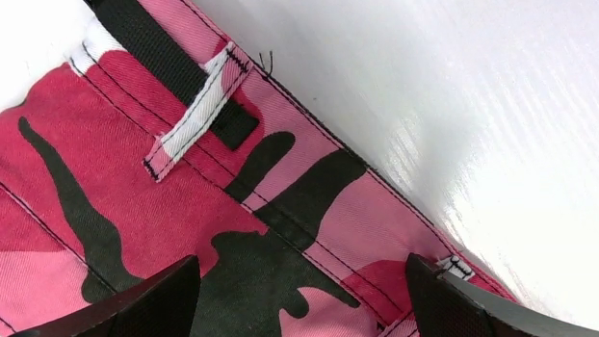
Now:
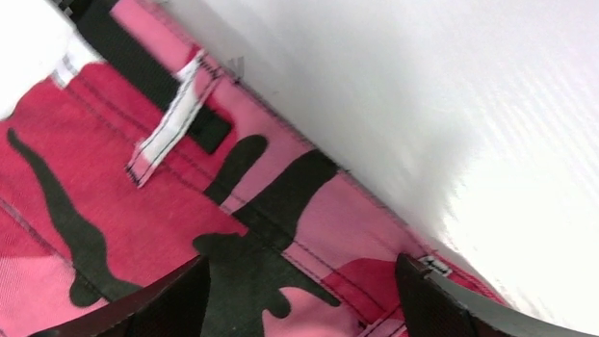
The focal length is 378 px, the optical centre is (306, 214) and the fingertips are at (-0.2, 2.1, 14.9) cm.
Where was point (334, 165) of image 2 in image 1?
[364, 163]
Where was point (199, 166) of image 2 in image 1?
[221, 162]
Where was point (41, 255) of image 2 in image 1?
[52, 250]
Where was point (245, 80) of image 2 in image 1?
[273, 75]
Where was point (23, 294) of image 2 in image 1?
[32, 288]
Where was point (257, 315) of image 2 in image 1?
[274, 314]
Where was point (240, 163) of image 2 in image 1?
[264, 160]
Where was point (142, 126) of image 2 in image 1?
[163, 118]
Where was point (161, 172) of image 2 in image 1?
[181, 168]
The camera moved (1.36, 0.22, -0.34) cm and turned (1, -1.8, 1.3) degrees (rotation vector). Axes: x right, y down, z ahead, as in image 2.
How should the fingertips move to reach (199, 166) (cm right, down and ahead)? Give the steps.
Match in image 1: (221, 162)
Lens distortion: small
Without the rotation = (221, 162) rotated by (-1, 1.8, -1.3) degrees = (232, 171)
Shift in x = 232 − 199 = 33 px
Pixels from centre = 232 − 306 = -74 px
Depth = (focal length × move right − pixels from centre × move ahead) ÷ shift = (378 × 1.36 − (-74) × (-0.34)) ÷ 33 = (514.08 − 25.16) ÷ 33 = 488.92 ÷ 33 = 14.8 cm
Right of the camera = (x − centre x) × depth ÷ focal length = (199 − 306) × 14.8 ÷ 378 = -4.2 cm
Down from the camera = (y − centre y) × depth ÷ focal length = (166 − 214) × 14.8 ÷ 378 = -1.9 cm
Offset = (right, down, depth) − fingertips = (-4.2, -1.9, 14.8) − (-0.2, 2.1, 14.9) = (-4.0, -4.0, -0.1) cm
Between the fingers? no
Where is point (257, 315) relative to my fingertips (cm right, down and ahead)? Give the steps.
Match in image 1: (274, 314)
Lens distortion: small
Without the rotation = (274, 314) rotated by (-1, 1.8, -1.3) degrees = (288, 321)
Shift in x = 288 − 257 = 31 px
Pixels from centre = 288 − 306 = -18 px
Depth = (focal length × move right − pixels from centre × move ahead) ÷ shift = (378 × 1.36 − (-18) × (-0.34)) ÷ 31 = (514.08 − 6.12) ÷ 31 = 507.96 ÷ 31 = 16.4 cm
Right of the camera = (x − centre x) × depth ÷ focal length = (257 − 306) × 16.4 ÷ 378 = -2.1 cm
Down from the camera = (y − centre y) × depth ÷ focal length = (315 − 214) × 16.4 ÷ 378 = 4.4 cm
Offset = (right, down, depth) − fingertips = (-2.1, 4.4, 16.4) − (-0.2, 2.1, 14.9) = (-1.9, 2.3, 1.5) cm
Between the fingers? no
